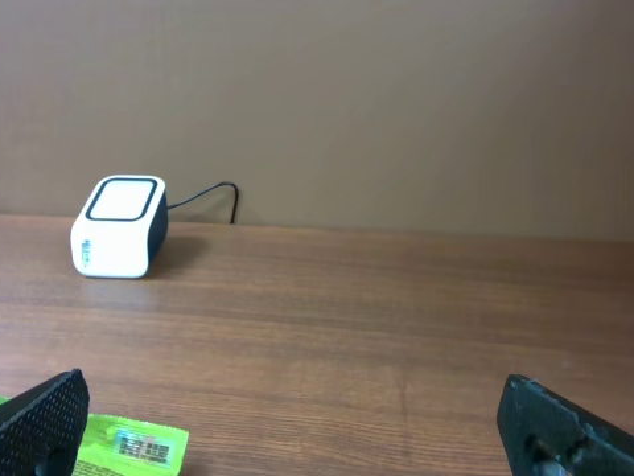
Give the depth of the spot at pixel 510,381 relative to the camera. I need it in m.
0.095 m
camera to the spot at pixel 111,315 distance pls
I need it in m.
0.419 m
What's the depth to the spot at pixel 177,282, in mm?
481 mm
